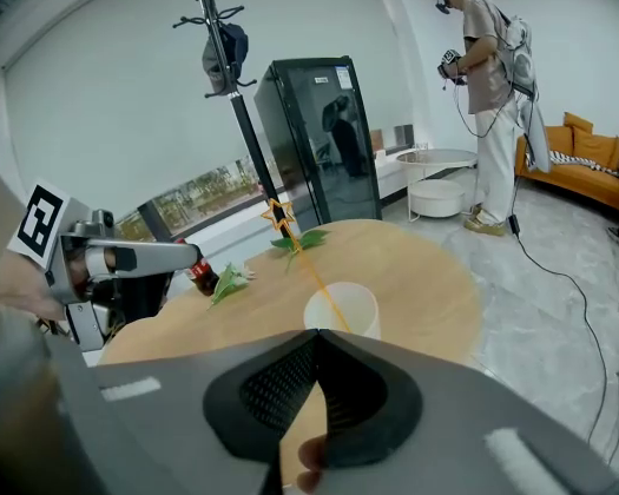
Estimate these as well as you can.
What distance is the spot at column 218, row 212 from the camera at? 124.3 cm
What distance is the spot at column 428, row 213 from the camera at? 105.8 cm
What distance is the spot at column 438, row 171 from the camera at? 164.8 cm
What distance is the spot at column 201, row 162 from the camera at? 96.0 cm
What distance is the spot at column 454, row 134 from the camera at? 144.3 cm
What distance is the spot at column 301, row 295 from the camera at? 34.2 cm
